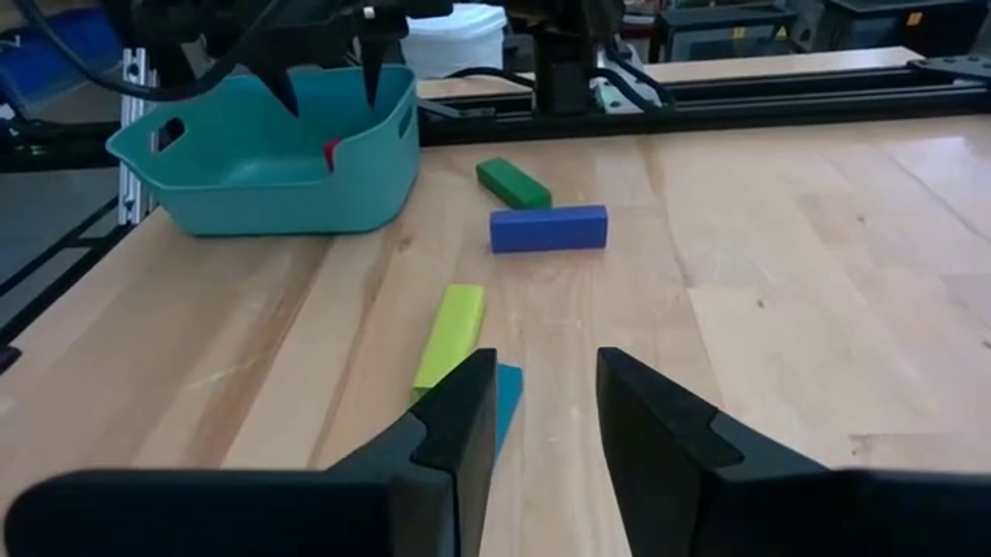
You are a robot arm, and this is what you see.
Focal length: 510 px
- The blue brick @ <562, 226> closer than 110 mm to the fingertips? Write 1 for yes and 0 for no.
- 0
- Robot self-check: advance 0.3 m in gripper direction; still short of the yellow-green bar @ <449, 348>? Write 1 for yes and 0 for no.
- 0
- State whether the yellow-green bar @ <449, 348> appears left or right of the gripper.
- left
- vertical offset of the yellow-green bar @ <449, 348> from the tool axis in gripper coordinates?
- down: 67 mm
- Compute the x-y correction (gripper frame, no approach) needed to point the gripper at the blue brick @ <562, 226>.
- right: 31 mm; down: 25 mm
